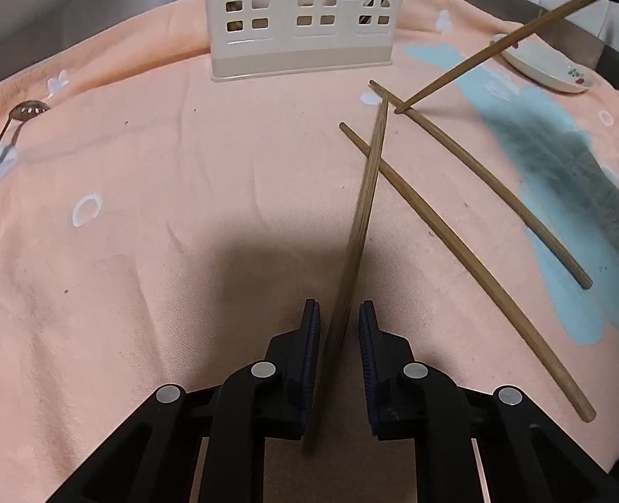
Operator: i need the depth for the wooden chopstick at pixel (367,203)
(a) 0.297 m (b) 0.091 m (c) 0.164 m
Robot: (c)
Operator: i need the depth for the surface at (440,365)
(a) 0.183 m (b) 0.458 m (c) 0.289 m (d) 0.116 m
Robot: (d)
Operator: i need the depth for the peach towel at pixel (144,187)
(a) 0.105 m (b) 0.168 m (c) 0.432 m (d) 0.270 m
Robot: (b)
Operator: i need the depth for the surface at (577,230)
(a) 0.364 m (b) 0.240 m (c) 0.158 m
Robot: (c)
